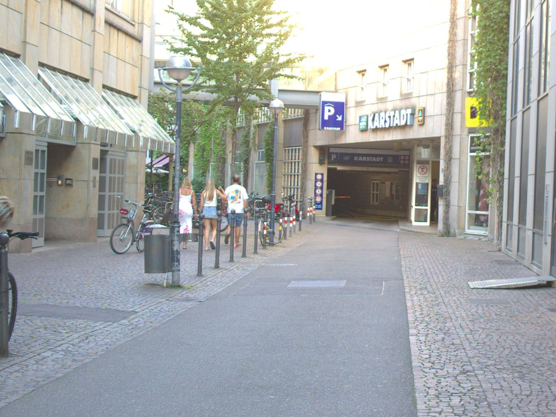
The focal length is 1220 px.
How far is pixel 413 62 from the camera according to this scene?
143 ft

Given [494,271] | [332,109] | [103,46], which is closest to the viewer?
[494,271]

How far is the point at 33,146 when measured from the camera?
79.1 ft

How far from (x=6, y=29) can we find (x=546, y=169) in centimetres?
1020

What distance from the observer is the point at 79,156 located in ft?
96.3

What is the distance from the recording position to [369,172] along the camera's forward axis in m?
62.5

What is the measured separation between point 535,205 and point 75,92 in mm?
9788

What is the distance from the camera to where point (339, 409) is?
8.22 metres

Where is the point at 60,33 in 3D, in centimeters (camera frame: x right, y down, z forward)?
(-460, -368, 2580)

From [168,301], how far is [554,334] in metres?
5.72

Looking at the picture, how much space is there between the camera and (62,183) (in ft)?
96.4

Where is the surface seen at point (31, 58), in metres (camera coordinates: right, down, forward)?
(-4.86, -2.92, 24.02)

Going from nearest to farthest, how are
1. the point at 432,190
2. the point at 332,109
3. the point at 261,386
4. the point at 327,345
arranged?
the point at 261,386, the point at 327,345, the point at 432,190, the point at 332,109

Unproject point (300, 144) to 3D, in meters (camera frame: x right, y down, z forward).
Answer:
(1.06, -3.05, 57.78)

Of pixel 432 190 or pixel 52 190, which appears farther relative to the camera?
pixel 432 190

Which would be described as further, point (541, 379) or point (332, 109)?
point (332, 109)

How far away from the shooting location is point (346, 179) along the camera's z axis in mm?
65901

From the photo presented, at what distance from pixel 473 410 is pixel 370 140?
3994 centimetres

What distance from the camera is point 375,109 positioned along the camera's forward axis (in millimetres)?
47086

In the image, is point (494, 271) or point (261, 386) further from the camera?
point (494, 271)

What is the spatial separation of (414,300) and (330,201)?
37253 millimetres

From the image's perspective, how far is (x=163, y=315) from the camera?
14.6 metres

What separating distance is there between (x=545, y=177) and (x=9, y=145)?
34.1 ft
